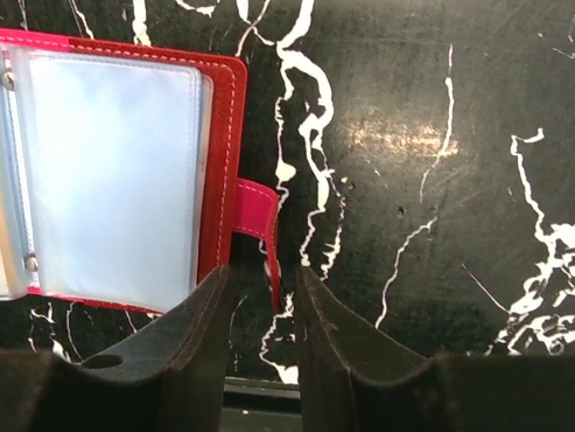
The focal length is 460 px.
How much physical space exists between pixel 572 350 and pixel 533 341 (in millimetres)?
18

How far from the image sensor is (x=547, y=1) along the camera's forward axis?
0.142m

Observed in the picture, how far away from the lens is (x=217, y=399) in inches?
4.64

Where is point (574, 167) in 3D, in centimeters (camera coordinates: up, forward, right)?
(1.7, 16.4, 10.1)

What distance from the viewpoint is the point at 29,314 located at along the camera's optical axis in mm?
195

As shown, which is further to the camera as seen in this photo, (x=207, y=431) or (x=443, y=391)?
(x=207, y=431)

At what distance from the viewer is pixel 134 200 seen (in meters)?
0.158

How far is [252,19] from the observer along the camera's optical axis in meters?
0.144

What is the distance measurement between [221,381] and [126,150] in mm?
80

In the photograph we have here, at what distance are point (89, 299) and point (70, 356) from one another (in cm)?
4.5

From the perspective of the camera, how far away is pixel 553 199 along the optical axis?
170 millimetres

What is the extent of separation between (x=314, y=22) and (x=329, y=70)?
16 millimetres

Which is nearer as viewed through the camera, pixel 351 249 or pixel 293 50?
pixel 293 50

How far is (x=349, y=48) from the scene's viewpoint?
0.485 ft

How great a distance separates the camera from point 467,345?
7.83 inches

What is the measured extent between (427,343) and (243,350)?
0.080 metres

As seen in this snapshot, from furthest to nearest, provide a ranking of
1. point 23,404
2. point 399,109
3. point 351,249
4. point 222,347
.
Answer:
point 351,249, point 399,109, point 222,347, point 23,404

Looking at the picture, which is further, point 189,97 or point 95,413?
point 189,97

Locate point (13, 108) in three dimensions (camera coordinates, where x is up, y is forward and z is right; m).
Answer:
(0.036, 0.146, -0.091)

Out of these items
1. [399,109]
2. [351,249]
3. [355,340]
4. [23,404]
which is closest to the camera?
[23,404]

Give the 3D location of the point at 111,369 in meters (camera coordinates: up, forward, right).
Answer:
(-0.023, 0.067, -0.026)

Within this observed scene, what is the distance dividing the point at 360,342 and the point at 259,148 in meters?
0.093

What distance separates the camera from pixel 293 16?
14.4 centimetres
